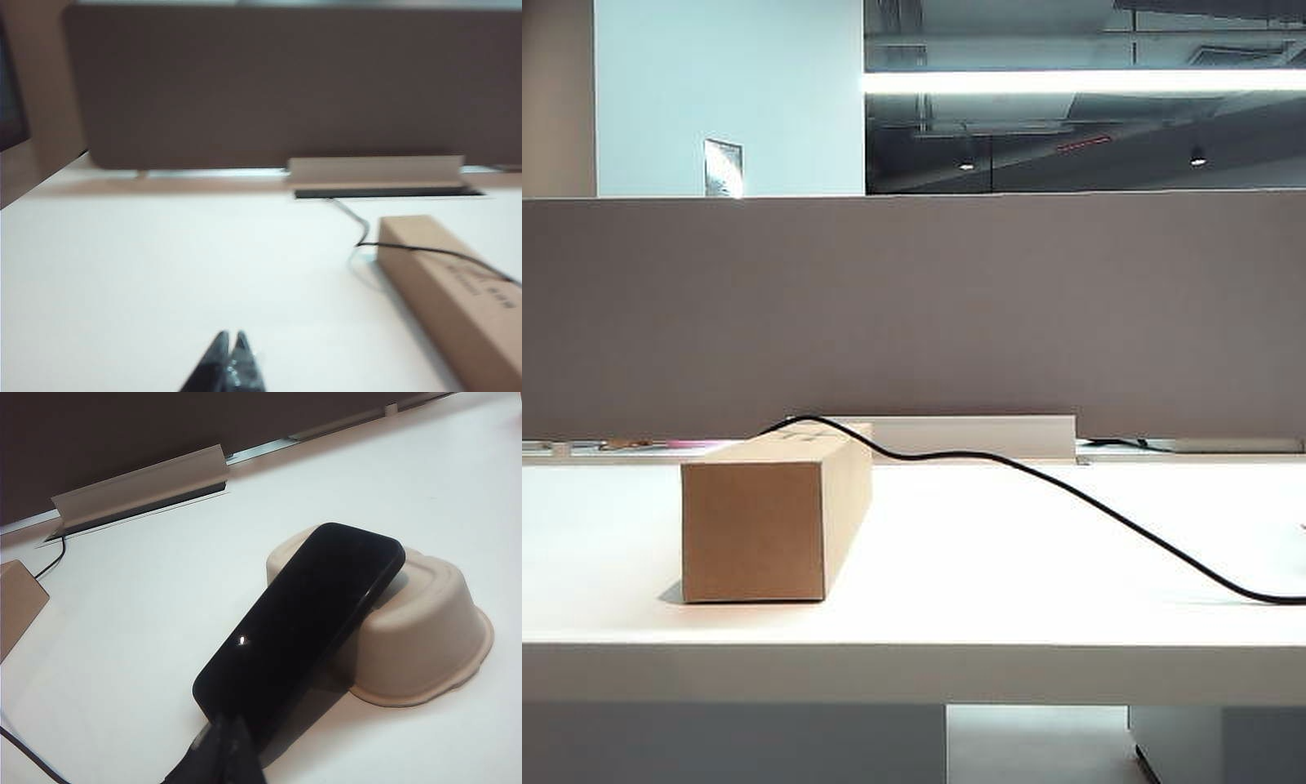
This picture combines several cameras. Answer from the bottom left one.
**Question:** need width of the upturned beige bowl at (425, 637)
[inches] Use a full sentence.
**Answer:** The estimated width of the upturned beige bowl at (425, 637) is 2.9 inches.

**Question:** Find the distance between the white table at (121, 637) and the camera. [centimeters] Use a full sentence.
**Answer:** The z-distance from the camera to the white table at (121, 637) is 37.7 centimeters.

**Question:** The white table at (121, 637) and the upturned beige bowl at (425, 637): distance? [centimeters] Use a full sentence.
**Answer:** The white table at (121, 637) and the upturned beige bowl at (425, 637) sit about 28.8 centimeters from each other.

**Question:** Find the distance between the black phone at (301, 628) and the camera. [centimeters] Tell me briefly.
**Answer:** The depth of the black phone at (301, 628) is 23.2 centimeters.

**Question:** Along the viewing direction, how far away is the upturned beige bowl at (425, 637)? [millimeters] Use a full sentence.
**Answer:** The upturned beige bowl at (425, 637) lies at roughly 218 millimeters from the camera.

